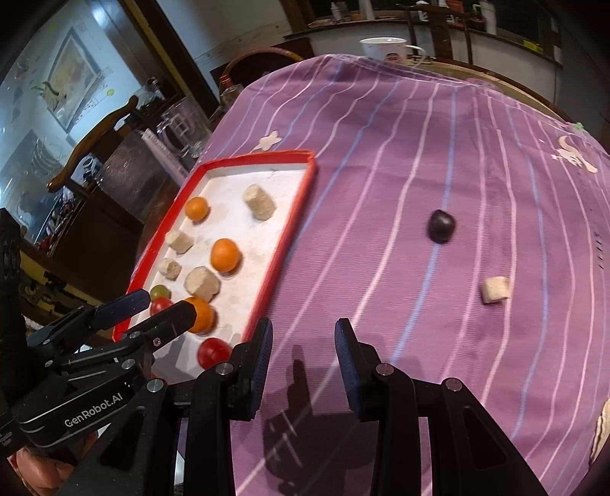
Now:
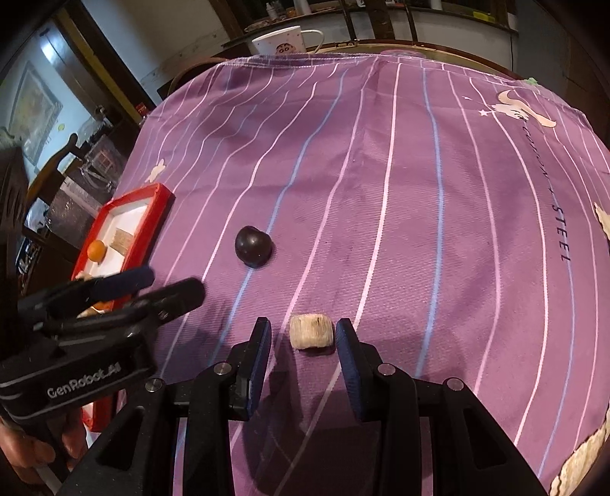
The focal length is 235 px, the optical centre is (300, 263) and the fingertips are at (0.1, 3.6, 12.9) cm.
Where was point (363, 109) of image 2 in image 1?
[483, 137]
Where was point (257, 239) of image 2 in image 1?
[449, 221]
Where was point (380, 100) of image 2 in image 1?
[491, 132]
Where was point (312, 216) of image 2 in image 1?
[471, 212]
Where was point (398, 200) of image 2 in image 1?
[520, 213]
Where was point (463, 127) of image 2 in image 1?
[542, 166]
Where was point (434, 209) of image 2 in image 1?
[537, 223]
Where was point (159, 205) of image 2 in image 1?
[313, 172]
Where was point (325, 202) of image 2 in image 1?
[479, 204]
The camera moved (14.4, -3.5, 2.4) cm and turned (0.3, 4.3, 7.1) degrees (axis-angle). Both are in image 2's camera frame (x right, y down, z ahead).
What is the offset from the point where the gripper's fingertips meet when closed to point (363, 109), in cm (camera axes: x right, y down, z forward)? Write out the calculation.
Match in image 1: (483, 137)
Lens distortion: too large to triangulate
Estimated depth ≈ 21.4 cm
Right of the camera ≈ 7.0 cm
Down from the camera ≈ -17.2 cm
Offset = (right, down, depth) - fingertips = (7.0, -17.2, 21.4) - (0.1, 3.6, 12.9) = (6.9, -20.8, 8.5) cm
Between the fingers? no
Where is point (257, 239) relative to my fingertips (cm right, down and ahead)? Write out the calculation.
Match in image 1: (449, 221)
Lens distortion: too large to triangulate
Estimated depth ≈ 15.9 cm
Right of the camera = (x - centre x) · depth / focal length = (257 - 300) · 15.9 / 235 = -2.9 cm
Down from the camera = (y - centre y) · depth / focal length = (239 - 263) · 15.9 / 235 = -1.6 cm
Offset = (right, down, depth) - fingertips = (-2.9, -1.6, 15.9) - (0.1, 3.6, 12.9) = (-3.0, -5.2, 3.0) cm
Between the fingers? no
